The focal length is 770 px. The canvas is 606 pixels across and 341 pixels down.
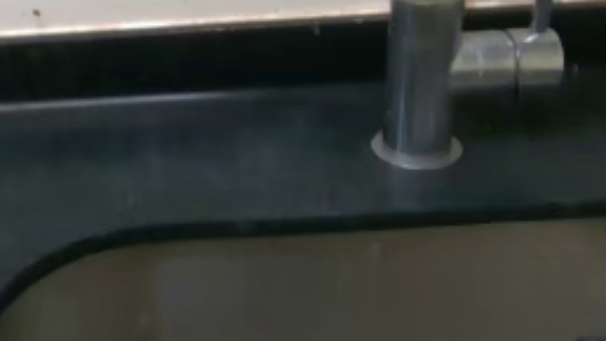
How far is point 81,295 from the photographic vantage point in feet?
1.19

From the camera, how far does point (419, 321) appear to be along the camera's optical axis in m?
0.39

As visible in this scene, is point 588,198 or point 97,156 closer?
point 588,198

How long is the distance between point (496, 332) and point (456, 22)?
15.1 centimetres

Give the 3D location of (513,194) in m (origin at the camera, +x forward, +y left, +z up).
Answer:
(0.412, -0.104, -0.011)

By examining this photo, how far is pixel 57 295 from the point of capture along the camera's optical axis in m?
0.36

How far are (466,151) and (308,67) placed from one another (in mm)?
117

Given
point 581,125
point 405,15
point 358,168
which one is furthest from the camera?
point 581,125

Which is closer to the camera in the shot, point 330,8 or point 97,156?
point 97,156

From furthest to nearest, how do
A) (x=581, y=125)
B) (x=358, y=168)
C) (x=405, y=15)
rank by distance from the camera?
(x=581, y=125) > (x=358, y=168) > (x=405, y=15)

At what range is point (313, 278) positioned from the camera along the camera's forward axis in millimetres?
385

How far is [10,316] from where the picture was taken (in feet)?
1.11

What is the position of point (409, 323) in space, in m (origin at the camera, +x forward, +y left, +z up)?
(0.391, -0.049, -0.072)

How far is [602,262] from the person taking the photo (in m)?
0.41

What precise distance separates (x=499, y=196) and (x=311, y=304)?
0.11 meters

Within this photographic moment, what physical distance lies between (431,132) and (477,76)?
0.126ft

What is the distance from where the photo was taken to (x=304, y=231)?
38.6 cm

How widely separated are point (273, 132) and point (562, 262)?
16.8 centimetres

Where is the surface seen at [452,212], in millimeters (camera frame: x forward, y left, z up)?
(399, -71, -20)

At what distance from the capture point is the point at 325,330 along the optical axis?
0.39 metres

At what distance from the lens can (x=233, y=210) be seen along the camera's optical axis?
397 millimetres

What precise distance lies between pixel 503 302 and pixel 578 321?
39 millimetres
